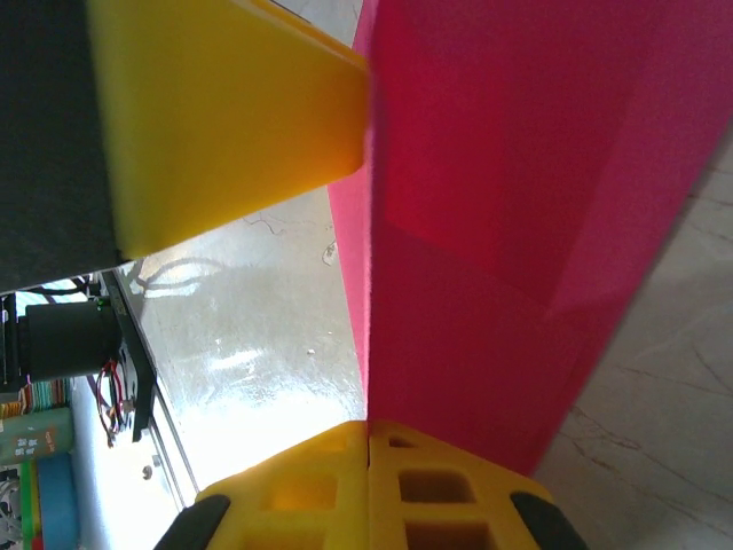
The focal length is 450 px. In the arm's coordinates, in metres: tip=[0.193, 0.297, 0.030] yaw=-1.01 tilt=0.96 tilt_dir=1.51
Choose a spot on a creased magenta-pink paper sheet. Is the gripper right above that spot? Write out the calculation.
Creased magenta-pink paper sheet: pixel (543, 136)
Where the gripper would land: (428, 428)
Gap right in the picture ≈ 0.031 m
Gap up in the picture ≈ 0.059 m
Picture right, in the arm's axes = (cos(yaw), sin(yaw)) = (cos(-1.01), sin(-1.01)) = (0.532, -0.847)
Picture up, in the arm's axes = (-sin(yaw), cos(yaw)) = (0.847, 0.532)
Move = gap right * picture right + gap up * picture up = 0.031 * (0.532, -0.847) + 0.059 * (0.847, 0.532) = (0.066, 0.005) m
Target = tip + move = (0.193, 0.297) + (0.066, 0.005) = (0.259, 0.302) m
Length of the move = sqrt(0.066^2 + 0.005^2) = 0.066 m
Lined up (within 0.02 m)? 0.066 >= 0.02, so no
